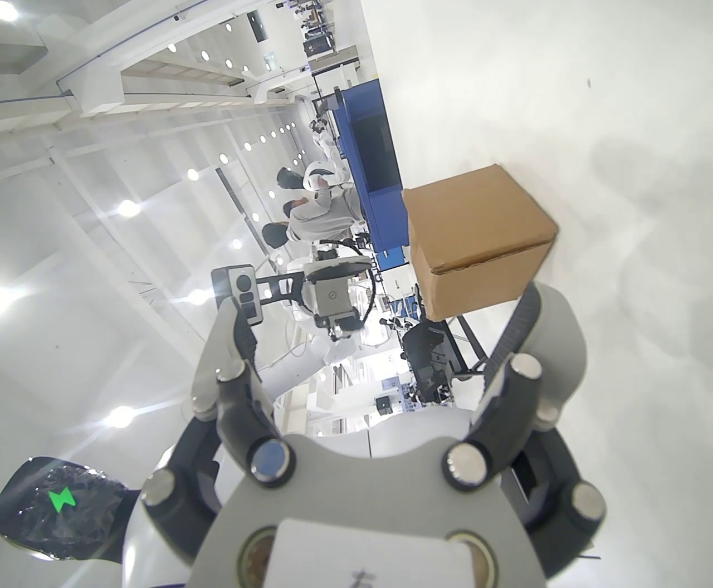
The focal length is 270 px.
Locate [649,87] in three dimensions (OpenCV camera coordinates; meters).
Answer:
(0.102, -0.070, 0.087)

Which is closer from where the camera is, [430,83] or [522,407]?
[522,407]

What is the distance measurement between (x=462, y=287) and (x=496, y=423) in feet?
0.421

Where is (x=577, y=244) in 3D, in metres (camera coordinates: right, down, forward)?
(0.121, -0.021, 0.150)

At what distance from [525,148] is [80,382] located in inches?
188.10

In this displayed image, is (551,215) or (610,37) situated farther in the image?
(551,215)

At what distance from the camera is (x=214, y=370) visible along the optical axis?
0.086m

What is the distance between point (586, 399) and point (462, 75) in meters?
0.270

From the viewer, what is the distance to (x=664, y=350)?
0.366ft

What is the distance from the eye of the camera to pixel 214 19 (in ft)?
12.440

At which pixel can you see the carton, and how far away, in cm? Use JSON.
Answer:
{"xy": [474, 234], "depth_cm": 17.1}

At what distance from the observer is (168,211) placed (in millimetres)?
4426

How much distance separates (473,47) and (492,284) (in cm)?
17.7

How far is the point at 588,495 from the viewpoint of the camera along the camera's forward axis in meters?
0.058

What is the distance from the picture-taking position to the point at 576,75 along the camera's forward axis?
117 millimetres

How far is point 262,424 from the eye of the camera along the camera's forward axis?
0.071m

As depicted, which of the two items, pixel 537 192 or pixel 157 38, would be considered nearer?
pixel 537 192

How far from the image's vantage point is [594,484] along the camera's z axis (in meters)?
0.193
